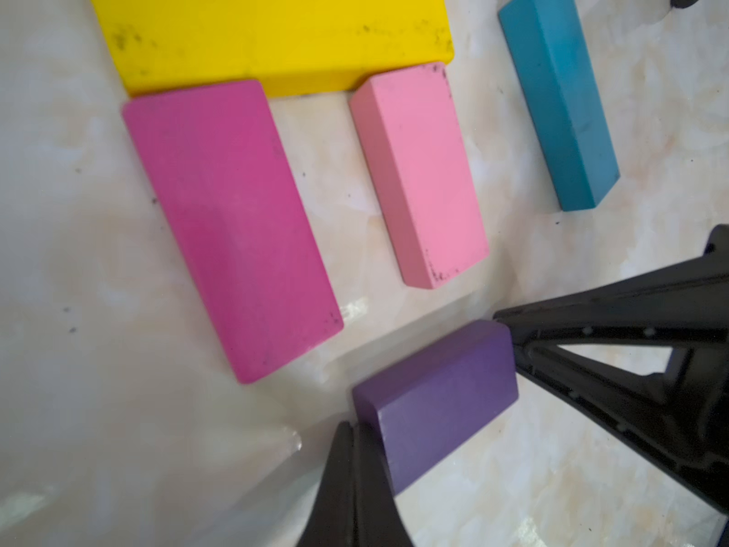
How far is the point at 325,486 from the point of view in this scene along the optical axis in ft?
0.230

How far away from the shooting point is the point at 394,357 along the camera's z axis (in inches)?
4.15

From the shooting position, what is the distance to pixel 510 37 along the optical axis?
0.126m

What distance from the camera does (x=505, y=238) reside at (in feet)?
0.433

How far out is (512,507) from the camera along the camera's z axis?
0.466ft

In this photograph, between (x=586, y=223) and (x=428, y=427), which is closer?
(x=428, y=427)

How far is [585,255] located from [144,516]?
0.201 meters

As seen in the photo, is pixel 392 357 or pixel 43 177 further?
pixel 392 357

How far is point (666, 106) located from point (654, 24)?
0.048m

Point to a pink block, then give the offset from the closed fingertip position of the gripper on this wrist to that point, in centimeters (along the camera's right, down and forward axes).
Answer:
(419, 174), offset (1.9, -7.5, -0.7)

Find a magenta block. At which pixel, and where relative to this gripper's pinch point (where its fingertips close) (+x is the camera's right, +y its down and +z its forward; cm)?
(228, 227), offset (-2.6, -5.8, -3.2)

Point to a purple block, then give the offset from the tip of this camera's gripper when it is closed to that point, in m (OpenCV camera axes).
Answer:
(438,406), offset (0.024, -0.012, -0.005)

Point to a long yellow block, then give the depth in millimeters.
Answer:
(271, 42), 66 millimeters

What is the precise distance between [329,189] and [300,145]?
14 millimetres

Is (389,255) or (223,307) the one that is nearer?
(223,307)

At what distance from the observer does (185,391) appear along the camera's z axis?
74mm

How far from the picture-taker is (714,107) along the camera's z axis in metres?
0.255

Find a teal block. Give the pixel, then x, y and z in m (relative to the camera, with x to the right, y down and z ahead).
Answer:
(556,100), at (0.078, -0.067, 0.127)

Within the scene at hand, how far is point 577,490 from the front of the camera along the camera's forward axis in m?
0.170

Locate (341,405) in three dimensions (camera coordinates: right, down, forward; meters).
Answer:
(-0.007, 0.038, 0.096)

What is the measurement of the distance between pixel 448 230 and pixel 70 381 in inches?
3.93

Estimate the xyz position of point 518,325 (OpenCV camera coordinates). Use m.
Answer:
(0.055, 0.017, 0.113)
